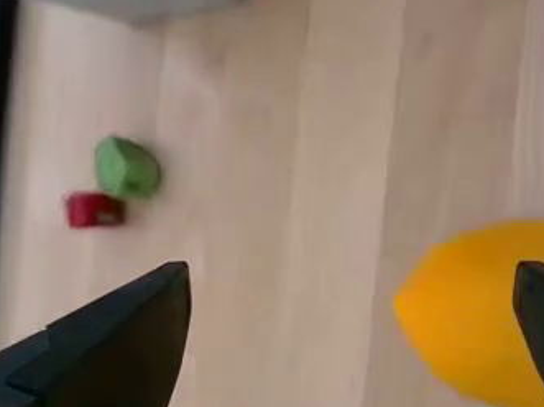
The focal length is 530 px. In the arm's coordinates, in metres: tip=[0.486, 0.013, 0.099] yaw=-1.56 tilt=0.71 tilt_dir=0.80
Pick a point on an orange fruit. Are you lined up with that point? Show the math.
Orange fruit: at (474, 309)
Spot straight below the gripper: (437, 287)
Error right in the picture ≈ 0.011 m
Error up in the picture ≈ -0.005 m
Picture right, in the arm's axes = (cos(yaw), sin(yaw)) = (cos(-1.56), sin(-1.56)) = (0.011, -1.000)
Picture up, in the arm's axes = (-sin(yaw), cos(yaw)) = (1.000, 0.011)
Move = error right · picture right + error up · picture up = 0.011 · (0.011, -1.000) + (-0.005) · (1.000, 0.011) = (-0.005, -0.011) m
New position = tip + move = (0.486, 0.013) + (-0.005, -0.011) = (0.481, 0.002) m
Distance to move = √((-0.005)² + (-0.011)²) = 0.012 m
Lined up (within 0.02 m)? 0.012 < 0.02, so yes
